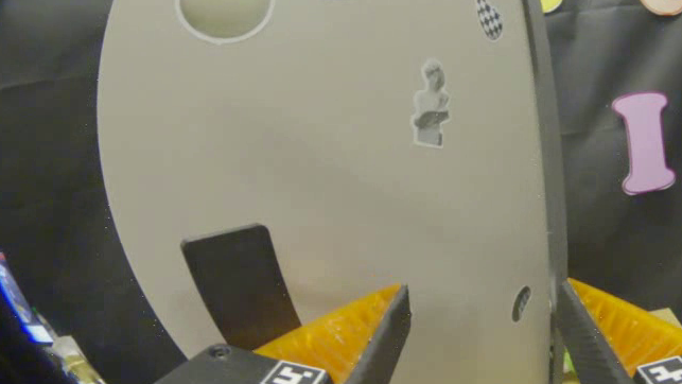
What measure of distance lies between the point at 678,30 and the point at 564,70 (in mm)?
371

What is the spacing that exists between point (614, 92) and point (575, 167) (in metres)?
0.250

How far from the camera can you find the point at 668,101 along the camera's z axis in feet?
1.700

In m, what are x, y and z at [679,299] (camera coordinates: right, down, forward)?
(0.936, 0.439, 0.592)

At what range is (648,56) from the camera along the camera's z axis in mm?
519

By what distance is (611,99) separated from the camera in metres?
0.612

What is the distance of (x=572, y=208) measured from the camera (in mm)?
732

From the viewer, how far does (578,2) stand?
0.586m

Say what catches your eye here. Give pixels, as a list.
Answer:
- dark flat handle (240, 284)
- cabinet door (324, 192)

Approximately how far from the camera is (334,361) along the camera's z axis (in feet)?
0.342

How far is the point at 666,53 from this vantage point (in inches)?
19.04

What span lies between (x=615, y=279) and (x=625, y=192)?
1.005 feet

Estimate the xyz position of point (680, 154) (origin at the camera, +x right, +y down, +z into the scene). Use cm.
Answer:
(82.7, -8.4, 53.1)

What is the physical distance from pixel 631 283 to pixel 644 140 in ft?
1.601

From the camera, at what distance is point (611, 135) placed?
0.634 m
